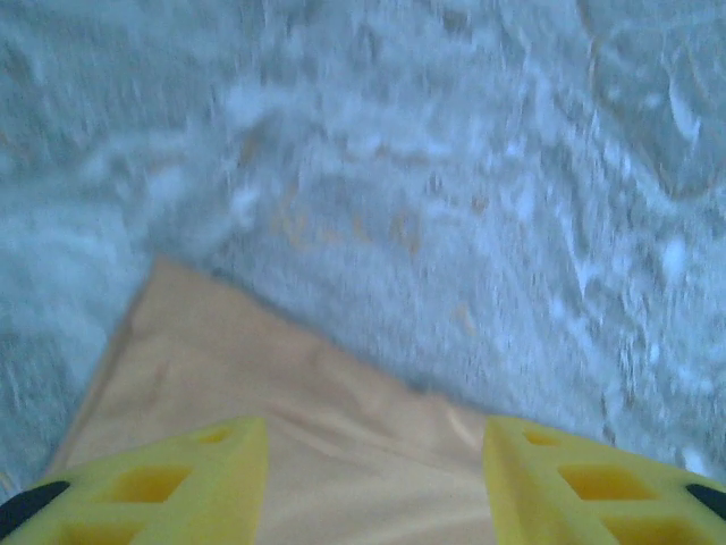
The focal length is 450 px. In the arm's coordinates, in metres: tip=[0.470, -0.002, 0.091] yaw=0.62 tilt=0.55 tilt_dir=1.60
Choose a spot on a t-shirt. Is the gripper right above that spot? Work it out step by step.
T-shirt: pixel (284, 386)
Going straight down, the gripper lands at: (310, 369)
Gap right in the image ~ -0.008 m
Gap up in the image ~ -0.005 m
Image right, in the arm's axes = (cos(yaw), sin(yaw)) = (cos(0.62), sin(0.62)) = (0.814, 0.581)
Image up, in the arm's axes = (-sin(yaw), cos(yaw)) = (-0.581, 0.814)
Move = gap right * image right + gap up * image up = -0.008 * (0.814, 0.581) + (-0.005) * (-0.581, 0.814) = (-0.004, -0.009) m
New position = tip + move = (0.470, -0.002) + (-0.004, -0.009) = (0.466, -0.011) m
Distance to move = sqrt((-0.004)**2 + (-0.009)**2) = 0.010 m
Lined up (within 0.02 m)? 0.010 < 0.02, so yes
